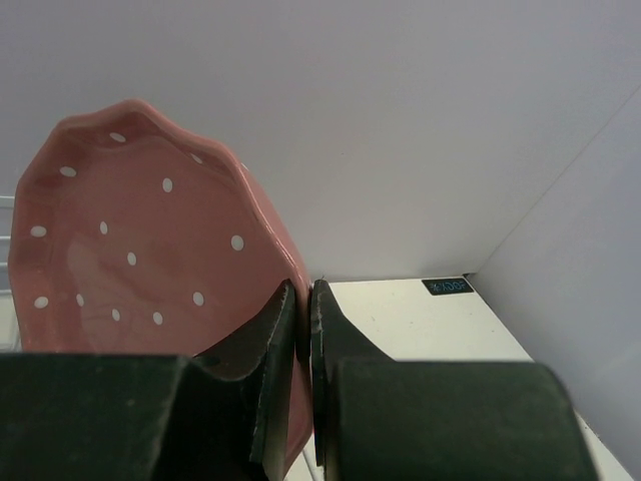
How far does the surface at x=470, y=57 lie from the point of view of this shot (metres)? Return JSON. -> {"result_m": 0.399}
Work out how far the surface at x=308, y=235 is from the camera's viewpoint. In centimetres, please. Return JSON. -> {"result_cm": 49.2}
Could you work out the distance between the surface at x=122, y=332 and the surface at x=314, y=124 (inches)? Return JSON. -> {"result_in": 10.6}
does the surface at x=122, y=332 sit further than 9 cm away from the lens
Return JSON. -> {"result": true}
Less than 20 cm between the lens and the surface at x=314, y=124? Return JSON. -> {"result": false}
